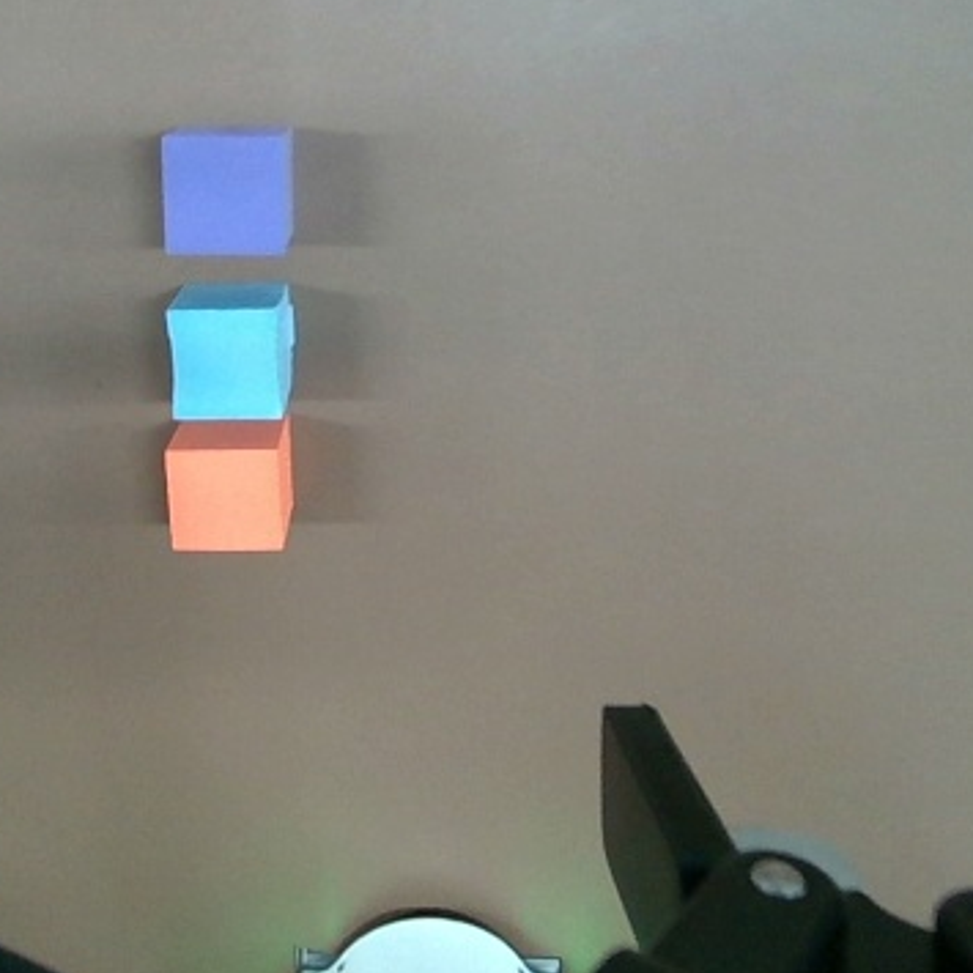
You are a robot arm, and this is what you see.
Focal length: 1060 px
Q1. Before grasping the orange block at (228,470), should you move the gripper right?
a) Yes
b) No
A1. b

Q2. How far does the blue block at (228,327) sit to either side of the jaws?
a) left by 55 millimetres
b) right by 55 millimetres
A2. a

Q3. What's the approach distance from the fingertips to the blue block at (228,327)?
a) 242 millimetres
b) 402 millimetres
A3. b

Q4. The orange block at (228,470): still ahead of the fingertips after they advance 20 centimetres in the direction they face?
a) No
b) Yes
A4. b

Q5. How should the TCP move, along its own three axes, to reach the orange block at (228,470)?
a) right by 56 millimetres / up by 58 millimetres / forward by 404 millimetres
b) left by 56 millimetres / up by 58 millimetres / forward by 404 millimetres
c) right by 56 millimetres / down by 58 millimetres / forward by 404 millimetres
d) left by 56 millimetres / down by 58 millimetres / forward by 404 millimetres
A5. d

